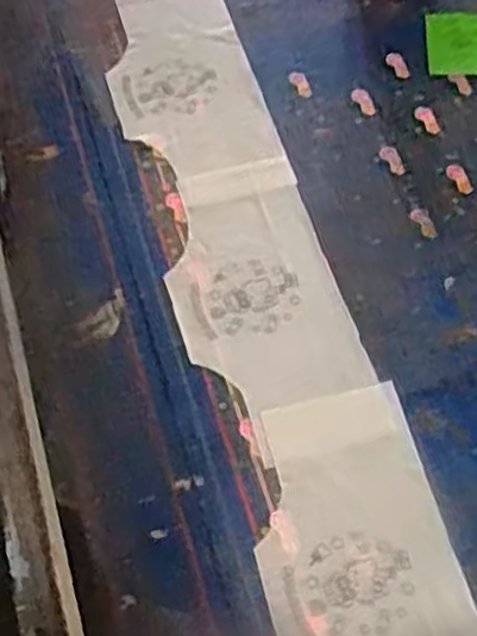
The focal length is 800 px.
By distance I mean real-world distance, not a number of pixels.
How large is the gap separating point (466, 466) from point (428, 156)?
0.31 meters

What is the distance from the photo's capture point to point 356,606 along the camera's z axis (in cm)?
52.5

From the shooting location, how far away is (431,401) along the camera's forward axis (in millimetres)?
614

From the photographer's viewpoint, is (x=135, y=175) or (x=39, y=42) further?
(x=39, y=42)

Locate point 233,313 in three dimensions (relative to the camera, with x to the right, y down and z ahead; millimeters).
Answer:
(-3, -2, 660)

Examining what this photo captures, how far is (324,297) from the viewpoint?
66.8 cm

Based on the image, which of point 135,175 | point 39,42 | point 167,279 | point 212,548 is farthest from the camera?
point 39,42

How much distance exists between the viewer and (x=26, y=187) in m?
0.81

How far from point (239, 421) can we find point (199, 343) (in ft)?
0.25

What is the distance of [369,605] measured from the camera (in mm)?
524

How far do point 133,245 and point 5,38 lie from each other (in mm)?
328

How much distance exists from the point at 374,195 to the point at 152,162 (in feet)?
0.67

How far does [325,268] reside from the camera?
68.3 centimetres

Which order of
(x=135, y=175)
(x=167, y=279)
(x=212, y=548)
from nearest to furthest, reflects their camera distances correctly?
(x=212, y=548) → (x=167, y=279) → (x=135, y=175)

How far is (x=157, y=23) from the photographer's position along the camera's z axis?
0.86 metres

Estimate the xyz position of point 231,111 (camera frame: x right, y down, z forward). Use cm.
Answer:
(-0.5, -19.3, 78.8)

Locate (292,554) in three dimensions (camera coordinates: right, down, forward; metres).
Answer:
(0.038, 0.168, 0.547)

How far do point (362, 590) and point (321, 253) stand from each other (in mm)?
291

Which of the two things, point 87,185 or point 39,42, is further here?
point 39,42

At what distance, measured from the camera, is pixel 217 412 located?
1.992ft

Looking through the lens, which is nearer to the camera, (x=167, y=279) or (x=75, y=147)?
(x=167, y=279)

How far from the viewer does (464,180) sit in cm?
74.6

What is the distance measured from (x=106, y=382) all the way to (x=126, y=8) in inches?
17.10
